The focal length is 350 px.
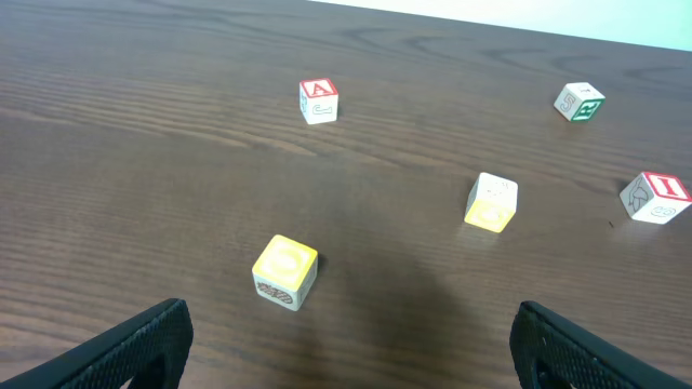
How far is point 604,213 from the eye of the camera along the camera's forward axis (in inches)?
11.85

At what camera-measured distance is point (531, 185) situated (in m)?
0.315

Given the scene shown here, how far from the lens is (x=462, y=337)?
8.63 inches

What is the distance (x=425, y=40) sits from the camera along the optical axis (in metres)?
0.488

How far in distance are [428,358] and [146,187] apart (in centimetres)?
24.0

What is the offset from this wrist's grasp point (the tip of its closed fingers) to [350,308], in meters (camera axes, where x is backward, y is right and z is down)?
(-0.130, 0.002, 0.039)

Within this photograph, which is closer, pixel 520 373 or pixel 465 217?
pixel 520 373

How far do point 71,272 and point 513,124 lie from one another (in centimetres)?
40.5

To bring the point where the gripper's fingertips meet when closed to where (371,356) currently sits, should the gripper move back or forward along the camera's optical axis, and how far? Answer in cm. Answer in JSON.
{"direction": "forward", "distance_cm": 11.2}

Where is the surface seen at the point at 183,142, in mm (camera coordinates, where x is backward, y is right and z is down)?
(-311, -147, -47)

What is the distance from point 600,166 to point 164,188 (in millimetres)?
398

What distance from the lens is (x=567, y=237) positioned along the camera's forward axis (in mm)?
280

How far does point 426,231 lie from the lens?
0.271 m

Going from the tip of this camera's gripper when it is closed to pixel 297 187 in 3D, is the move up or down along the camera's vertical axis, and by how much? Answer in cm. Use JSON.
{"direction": "up", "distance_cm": 4.0}

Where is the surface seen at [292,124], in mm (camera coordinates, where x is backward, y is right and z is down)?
(-341, -54, -68)

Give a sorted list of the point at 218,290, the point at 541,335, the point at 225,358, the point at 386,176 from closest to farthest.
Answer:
the point at 541,335, the point at 225,358, the point at 218,290, the point at 386,176

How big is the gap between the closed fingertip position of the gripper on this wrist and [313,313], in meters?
0.134

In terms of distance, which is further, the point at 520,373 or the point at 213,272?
the point at 213,272

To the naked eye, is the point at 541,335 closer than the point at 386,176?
Yes

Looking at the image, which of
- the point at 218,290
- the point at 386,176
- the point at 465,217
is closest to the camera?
the point at 218,290

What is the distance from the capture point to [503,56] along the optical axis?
0.476 m

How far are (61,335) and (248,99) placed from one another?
24.9 centimetres

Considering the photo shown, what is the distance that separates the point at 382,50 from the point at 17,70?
402 mm

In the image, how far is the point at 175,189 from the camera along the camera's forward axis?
0.276m

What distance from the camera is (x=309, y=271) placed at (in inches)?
8.37

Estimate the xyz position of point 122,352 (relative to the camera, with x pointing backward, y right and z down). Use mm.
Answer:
(-68, -44, 31)
